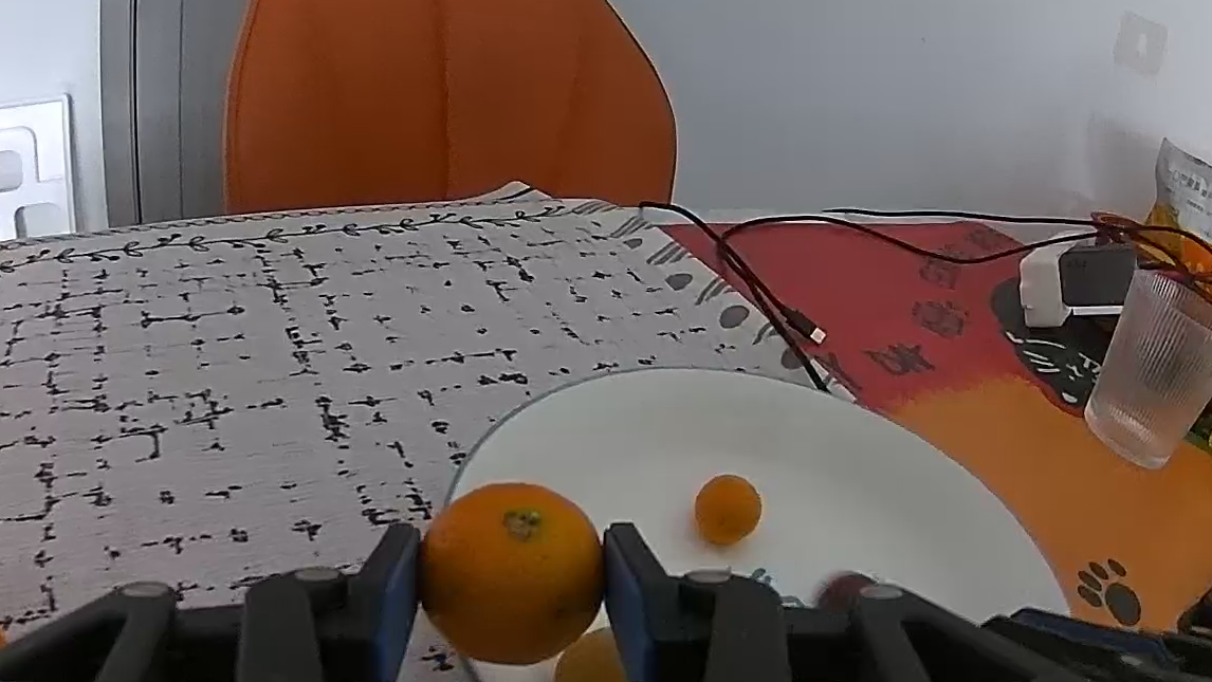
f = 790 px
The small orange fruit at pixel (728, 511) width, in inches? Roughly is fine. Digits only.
1

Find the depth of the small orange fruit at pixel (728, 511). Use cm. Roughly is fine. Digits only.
25

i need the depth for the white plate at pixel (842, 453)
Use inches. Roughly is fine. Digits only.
11

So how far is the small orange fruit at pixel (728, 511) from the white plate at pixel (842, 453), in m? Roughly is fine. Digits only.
0.06

